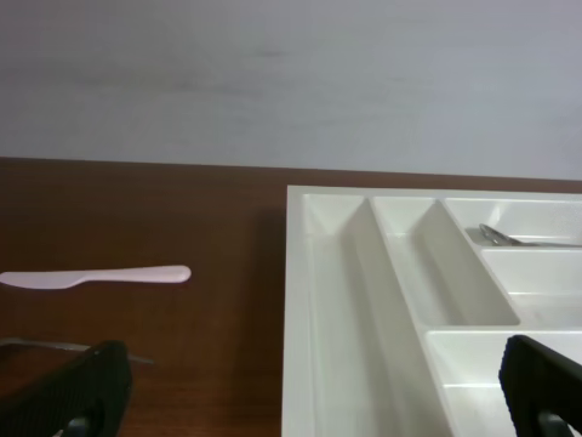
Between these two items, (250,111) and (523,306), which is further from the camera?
(250,111)

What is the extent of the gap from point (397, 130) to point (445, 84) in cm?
9.4

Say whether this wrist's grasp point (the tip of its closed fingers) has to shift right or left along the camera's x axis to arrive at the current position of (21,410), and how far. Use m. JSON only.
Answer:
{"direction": "left", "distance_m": 0.049}

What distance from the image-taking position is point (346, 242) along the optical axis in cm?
45.8

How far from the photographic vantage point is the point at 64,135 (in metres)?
0.61

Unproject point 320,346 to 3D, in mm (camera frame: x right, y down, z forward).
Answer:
(25, 107, 328)

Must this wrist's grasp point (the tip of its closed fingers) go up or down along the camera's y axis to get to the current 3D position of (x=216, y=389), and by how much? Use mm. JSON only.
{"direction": "down", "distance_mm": 86}

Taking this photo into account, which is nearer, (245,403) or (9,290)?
(245,403)

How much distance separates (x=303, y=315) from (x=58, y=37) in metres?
0.52

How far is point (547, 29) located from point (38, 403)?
0.67 m

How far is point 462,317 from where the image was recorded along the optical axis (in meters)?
0.35

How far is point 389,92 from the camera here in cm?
56.8

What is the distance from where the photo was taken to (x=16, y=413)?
6.5 cm

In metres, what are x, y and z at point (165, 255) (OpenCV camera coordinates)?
(-0.128, 0.038, 0.415)

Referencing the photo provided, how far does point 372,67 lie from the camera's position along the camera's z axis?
0.55m

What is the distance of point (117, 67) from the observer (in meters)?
0.56

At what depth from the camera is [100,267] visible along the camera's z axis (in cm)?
39.6

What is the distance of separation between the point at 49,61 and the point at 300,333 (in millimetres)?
536

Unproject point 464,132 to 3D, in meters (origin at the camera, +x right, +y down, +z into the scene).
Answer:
(0.271, -0.133, 0.593)

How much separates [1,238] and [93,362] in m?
0.44

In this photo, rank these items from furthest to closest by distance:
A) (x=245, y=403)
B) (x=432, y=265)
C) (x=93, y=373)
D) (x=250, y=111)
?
(x=250, y=111) > (x=432, y=265) > (x=245, y=403) > (x=93, y=373)

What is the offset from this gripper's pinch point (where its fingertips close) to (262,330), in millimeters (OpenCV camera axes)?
(-29, 59, 234)

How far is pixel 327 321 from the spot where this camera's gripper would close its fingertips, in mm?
268

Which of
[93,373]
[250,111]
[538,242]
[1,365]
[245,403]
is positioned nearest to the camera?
[93,373]

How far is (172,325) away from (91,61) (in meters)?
0.42

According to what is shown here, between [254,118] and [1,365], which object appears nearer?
[1,365]

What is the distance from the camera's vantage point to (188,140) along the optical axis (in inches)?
23.93
